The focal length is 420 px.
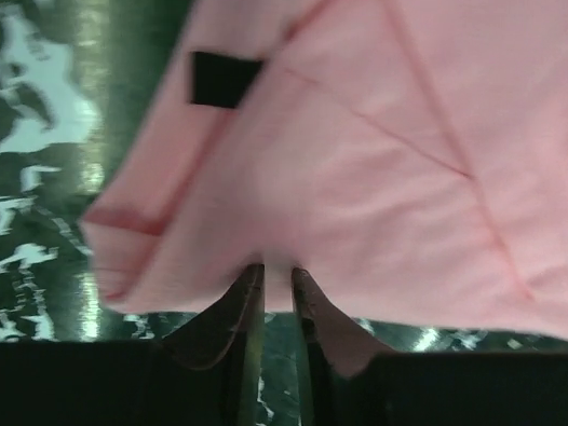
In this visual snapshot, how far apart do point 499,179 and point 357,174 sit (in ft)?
0.20

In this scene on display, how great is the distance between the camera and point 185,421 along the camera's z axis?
4.9cm

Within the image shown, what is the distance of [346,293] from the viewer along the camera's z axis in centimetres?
18.8

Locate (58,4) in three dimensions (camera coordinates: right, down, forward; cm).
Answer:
(-6.0, -5.5, 11.2)

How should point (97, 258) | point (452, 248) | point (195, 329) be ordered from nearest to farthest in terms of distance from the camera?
point (195, 329), point (97, 258), point (452, 248)

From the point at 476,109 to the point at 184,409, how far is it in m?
0.14

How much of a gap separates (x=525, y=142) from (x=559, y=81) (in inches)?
0.93

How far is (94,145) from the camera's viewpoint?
0.441 ft

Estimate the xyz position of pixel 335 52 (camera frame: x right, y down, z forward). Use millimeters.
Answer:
(16, -50, 133)

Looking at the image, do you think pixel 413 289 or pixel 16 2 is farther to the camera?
pixel 413 289

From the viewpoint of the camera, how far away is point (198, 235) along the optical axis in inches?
6.32

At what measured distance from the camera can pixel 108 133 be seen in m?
0.13

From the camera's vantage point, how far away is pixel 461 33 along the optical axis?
134 millimetres

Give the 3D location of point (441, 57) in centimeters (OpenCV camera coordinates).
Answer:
(5.1, -5.1, 13.8)

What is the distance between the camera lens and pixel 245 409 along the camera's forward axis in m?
0.09

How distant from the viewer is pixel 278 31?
0.12 m

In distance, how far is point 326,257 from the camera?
17.5 centimetres

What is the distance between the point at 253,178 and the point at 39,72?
72 mm

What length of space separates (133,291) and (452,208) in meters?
0.13

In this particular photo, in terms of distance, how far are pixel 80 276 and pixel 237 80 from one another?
9.7 centimetres

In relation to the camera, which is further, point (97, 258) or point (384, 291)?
point (384, 291)

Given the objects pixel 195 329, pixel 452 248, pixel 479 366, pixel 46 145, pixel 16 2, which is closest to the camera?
pixel 479 366

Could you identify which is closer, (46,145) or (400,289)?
(46,145)
